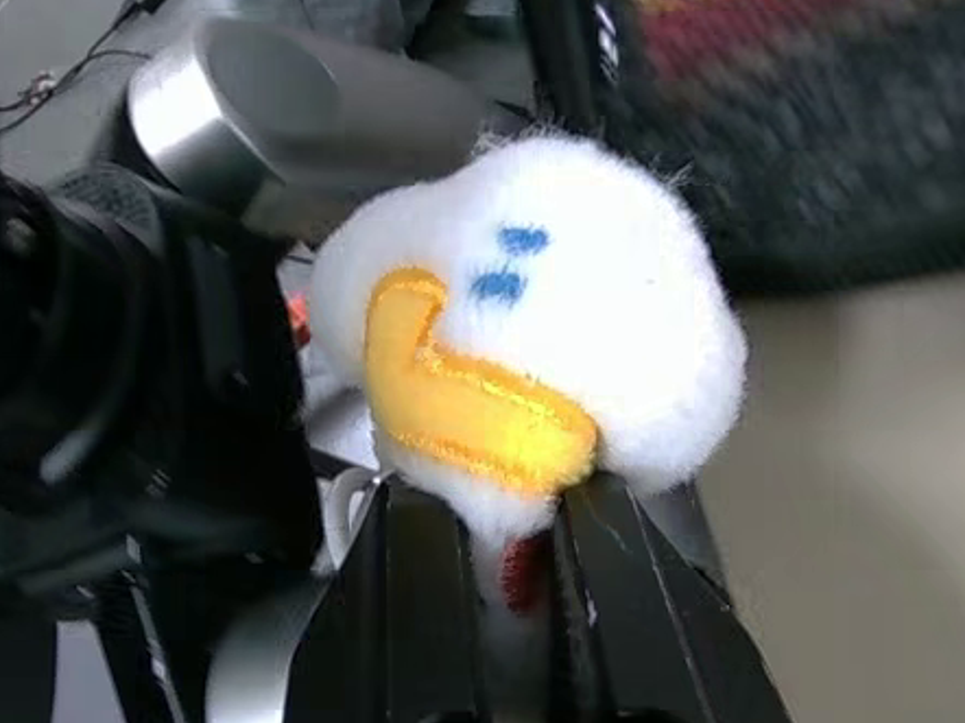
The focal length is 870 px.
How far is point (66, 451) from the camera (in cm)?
15.8
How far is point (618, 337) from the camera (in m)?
0.083
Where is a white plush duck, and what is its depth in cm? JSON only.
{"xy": [535, 341], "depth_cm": 8.1}
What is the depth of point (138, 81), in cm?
27.6
